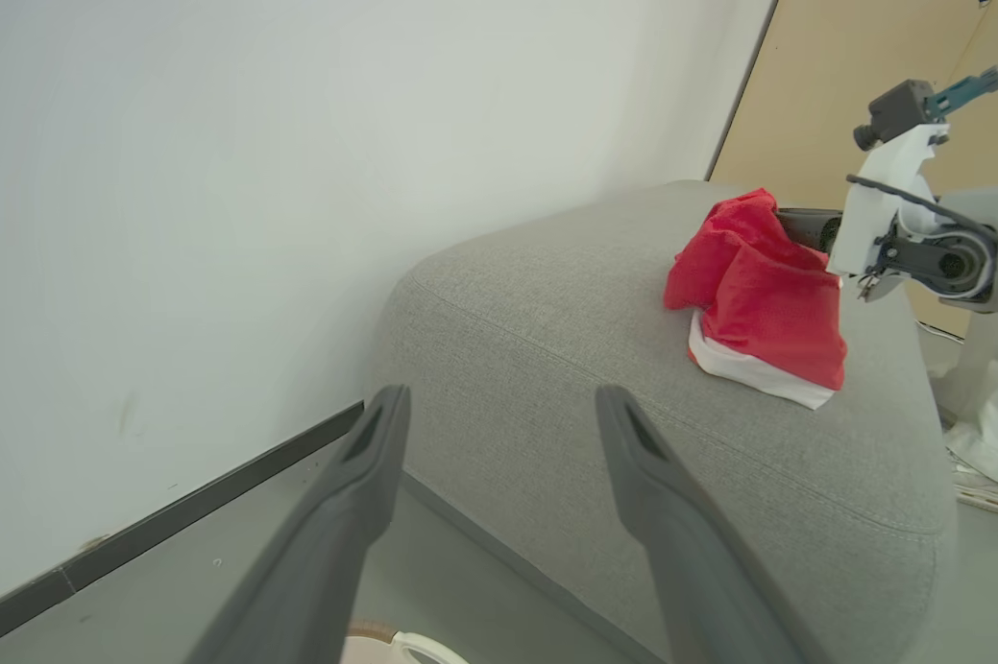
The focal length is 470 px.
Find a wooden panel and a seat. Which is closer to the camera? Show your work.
Wooden panel: at (839, 86), depth ≈ 118.5 cm
Seat: at (571, 365), depth ≈ 38.2 cm
Comparison: 38.2 < 118.5
Answer: seat
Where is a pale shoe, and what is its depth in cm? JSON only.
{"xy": [984, 489], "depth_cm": 78.2}
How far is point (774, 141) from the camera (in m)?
1.301
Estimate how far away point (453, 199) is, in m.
0.651
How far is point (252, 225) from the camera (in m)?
0.439
